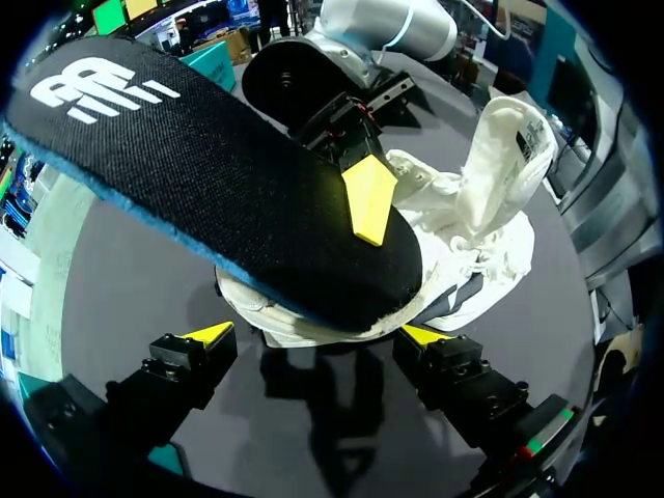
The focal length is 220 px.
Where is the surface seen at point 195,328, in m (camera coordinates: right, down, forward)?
(-0.126, 0.078, 0.176)

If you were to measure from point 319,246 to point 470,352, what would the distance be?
7.3cm

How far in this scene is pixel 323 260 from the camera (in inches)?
3.30

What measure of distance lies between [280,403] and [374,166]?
18.5cm

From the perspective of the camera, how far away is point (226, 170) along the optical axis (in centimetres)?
6.1

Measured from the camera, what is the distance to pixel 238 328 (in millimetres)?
178

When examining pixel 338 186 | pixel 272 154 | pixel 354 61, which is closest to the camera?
pixel 272 154

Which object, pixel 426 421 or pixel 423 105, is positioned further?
pixel 423 105

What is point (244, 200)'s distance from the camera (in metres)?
0.065

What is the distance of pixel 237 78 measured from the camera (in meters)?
0.471

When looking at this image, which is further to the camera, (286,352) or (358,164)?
(286,352)

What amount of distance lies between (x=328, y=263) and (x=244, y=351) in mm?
138

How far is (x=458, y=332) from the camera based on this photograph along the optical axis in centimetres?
16.5

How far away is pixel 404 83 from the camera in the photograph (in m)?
0.108

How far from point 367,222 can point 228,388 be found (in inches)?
7.08

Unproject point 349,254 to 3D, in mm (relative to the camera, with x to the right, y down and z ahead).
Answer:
(10, 3, 94)

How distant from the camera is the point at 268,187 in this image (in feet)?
0.237

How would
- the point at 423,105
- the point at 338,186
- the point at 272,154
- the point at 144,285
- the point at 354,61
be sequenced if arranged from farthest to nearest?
the point at 423,105 > the point at 144,285 > the point at 354,61 > the point at 338,186 > the point at 272,154

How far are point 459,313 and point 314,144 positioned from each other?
17.8cm

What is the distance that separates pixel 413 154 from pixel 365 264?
0.794 ft

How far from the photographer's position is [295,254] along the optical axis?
0.247 feet

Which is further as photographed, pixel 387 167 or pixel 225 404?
pixel 225 404

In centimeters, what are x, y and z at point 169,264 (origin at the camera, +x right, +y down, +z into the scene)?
(-18.0, 1.8, 20.8)
